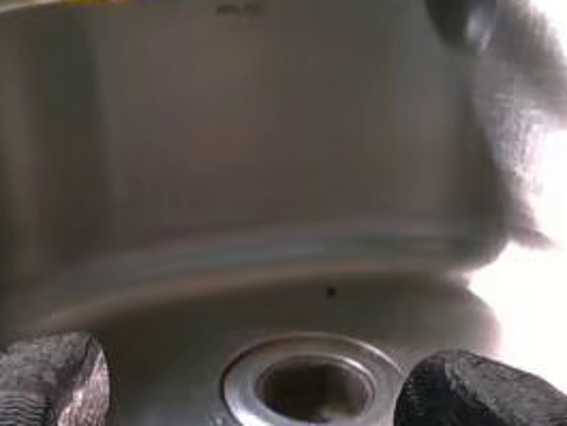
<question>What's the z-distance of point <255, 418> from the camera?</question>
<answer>Roughly 47.6 cm</answer>
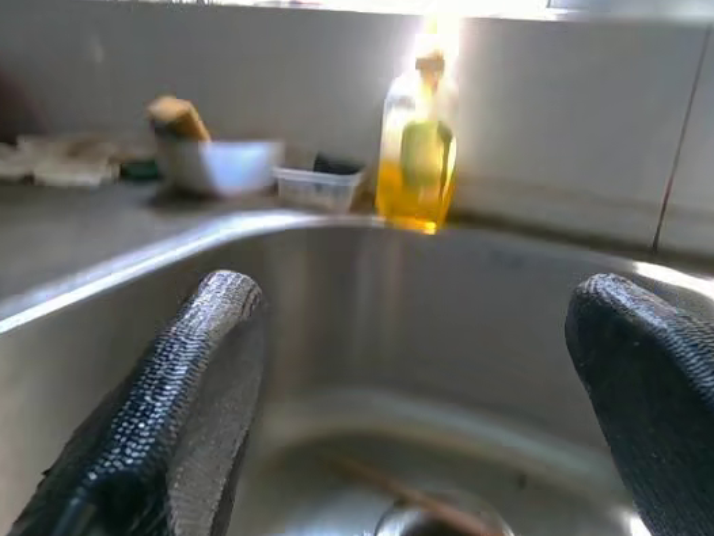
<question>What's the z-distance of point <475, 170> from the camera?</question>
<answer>Roughly 52.0 cm</answer>
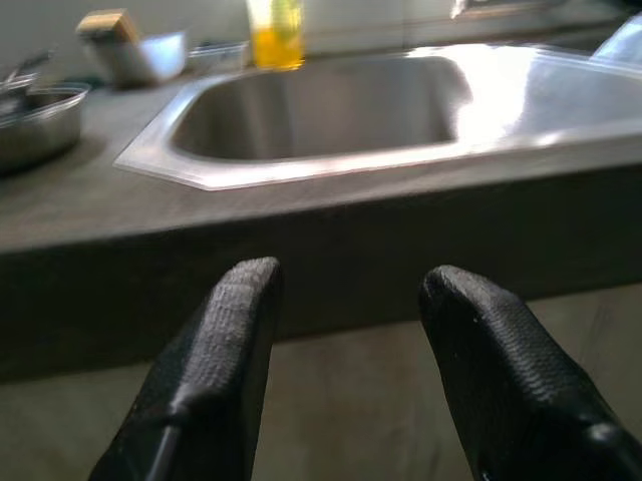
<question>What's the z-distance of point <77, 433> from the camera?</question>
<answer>Roughly 25.8 cm</answer>
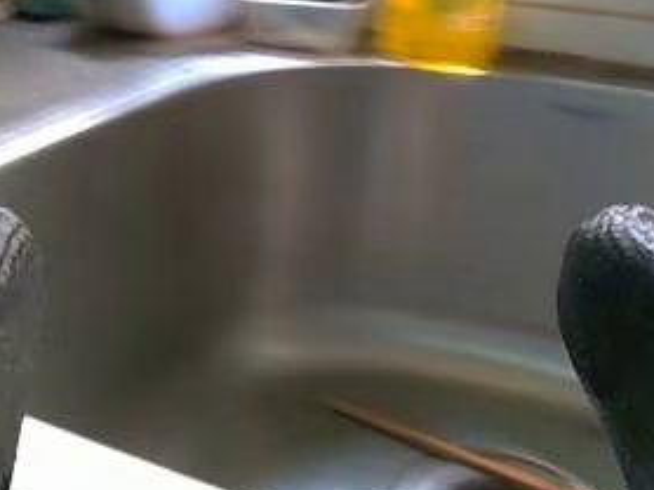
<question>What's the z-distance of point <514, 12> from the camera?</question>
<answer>Roughly 63.6 cm</answer>
